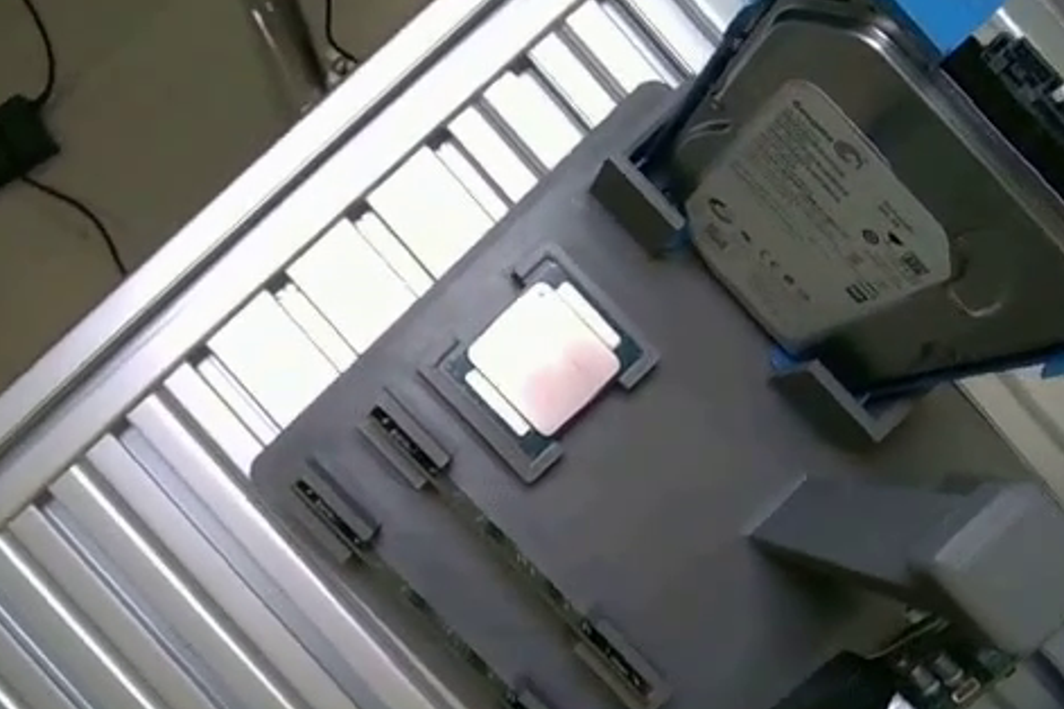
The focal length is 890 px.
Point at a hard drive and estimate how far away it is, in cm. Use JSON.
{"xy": [913, 211], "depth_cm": 20.1}
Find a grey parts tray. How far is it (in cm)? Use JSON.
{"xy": [577, 554], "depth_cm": 32.1}
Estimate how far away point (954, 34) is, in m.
0.163
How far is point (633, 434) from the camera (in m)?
0.320
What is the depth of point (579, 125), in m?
0.325
